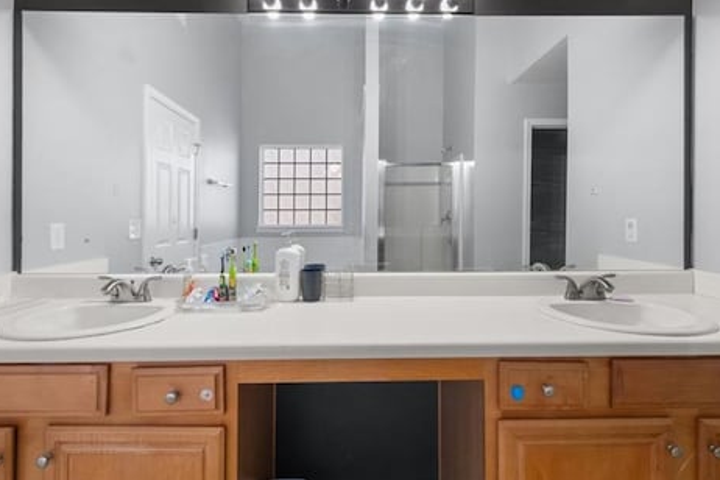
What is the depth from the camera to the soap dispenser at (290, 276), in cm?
155.7
